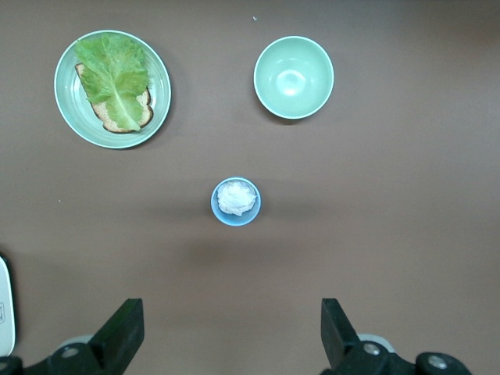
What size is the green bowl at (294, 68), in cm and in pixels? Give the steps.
Real size ≈ 13.7 cm
Edges: (294, 36), (294, 118)
Size in pixels = 118 − 36 = 82 px
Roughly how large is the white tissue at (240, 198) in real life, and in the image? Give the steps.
Real size ≈ 6.4 cm
Edges: (218, 198), (255, 198)
Size in pixels = 255 − 218 = 37 px
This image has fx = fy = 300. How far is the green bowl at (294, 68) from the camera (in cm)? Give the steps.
Depth = focal length × real size ÷ size in pixels = 300 × 13.7 ÷ 82 = 50.1 cm
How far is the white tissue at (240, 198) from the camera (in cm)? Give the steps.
Depth = focal length × real size ÷ size in pixels = 300 × 6.4 ÷ 37 = 51.9 cm
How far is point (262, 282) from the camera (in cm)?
61.2
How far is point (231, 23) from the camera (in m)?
0.539
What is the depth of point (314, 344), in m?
0.637
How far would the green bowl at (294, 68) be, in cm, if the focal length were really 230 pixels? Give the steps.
Depth = focal length × real size ÷ size in pixels = 230 × 13.7 ÷ 82 = 38.4 cm
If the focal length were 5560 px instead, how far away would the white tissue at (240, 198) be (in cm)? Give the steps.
Depth = focal length × real size ÷ size in pixels = 5560 × 6.4 ÷ 37 = 961.7 cm
